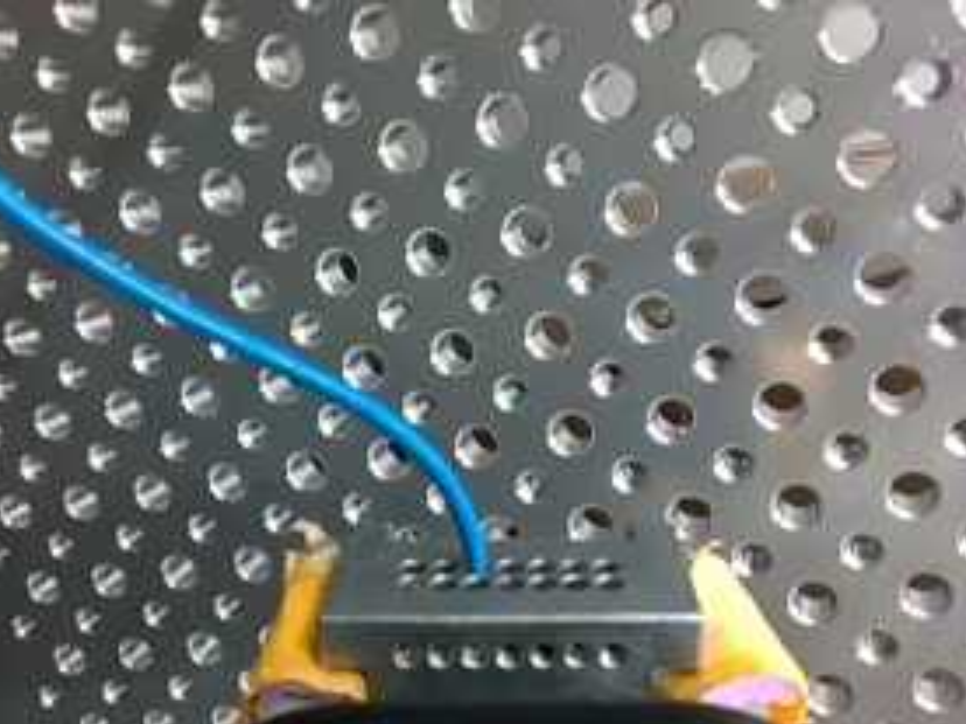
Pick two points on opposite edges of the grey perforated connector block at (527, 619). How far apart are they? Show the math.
Actual size ≈ 4.0 cm
Edge pixels: (323, 622), (701, 617)
Size in pixels = √((701 - 323)² + (622 - 617)²) = 378 px
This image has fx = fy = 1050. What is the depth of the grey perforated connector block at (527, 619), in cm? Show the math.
Distance = focal length · actual size / size in pixels = 1050 · 4.0 / 378 = 11.1 cm
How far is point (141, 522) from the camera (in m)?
0.245
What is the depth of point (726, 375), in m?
0.195
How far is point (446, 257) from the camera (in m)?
0.207
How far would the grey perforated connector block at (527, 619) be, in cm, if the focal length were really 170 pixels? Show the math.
Distance = focal length · actual size / size in pixels = 170 · 4.0 / 378 = 1.8 cm
